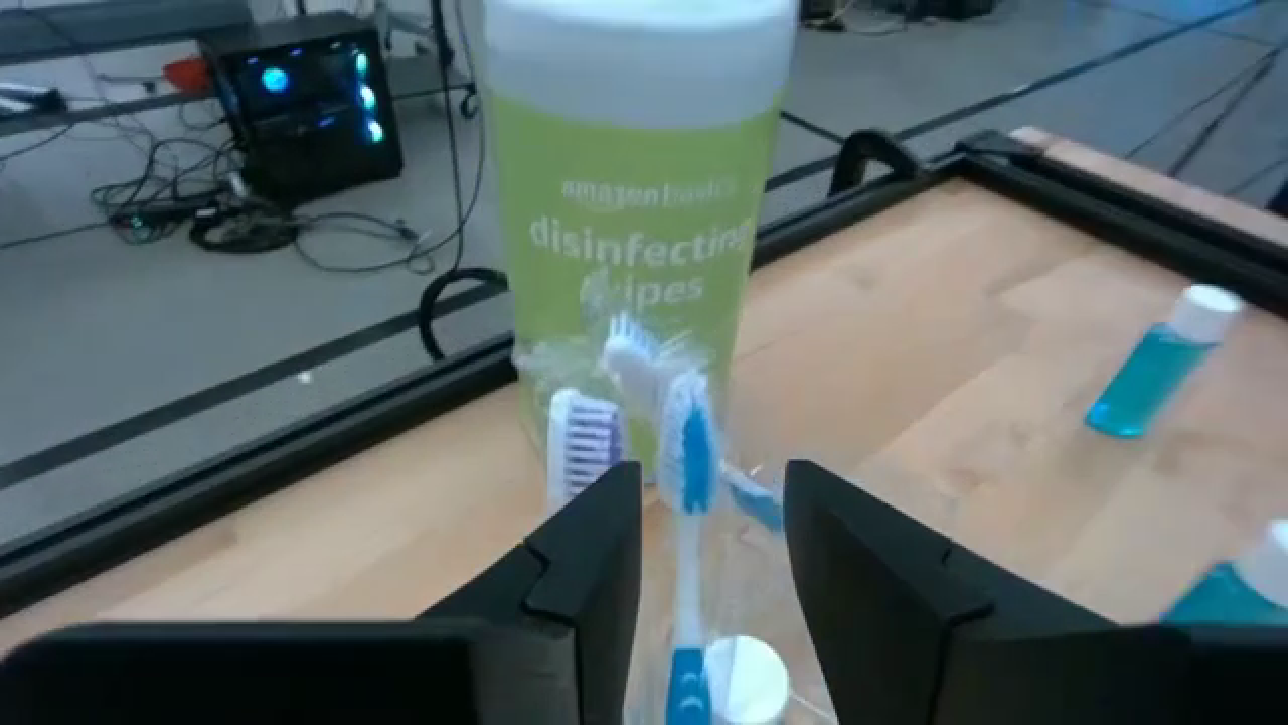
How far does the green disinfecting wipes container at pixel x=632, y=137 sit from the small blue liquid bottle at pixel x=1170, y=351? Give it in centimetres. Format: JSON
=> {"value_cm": 30.3}
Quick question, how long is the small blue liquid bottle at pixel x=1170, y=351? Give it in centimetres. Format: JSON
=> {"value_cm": 9.2}
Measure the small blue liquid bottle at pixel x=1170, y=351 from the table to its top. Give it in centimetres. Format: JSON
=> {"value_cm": 8.8}
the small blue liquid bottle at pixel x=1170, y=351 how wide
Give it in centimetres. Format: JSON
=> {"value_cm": 2.7}
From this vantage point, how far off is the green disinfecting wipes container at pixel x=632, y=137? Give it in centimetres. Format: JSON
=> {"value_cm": 20.1}
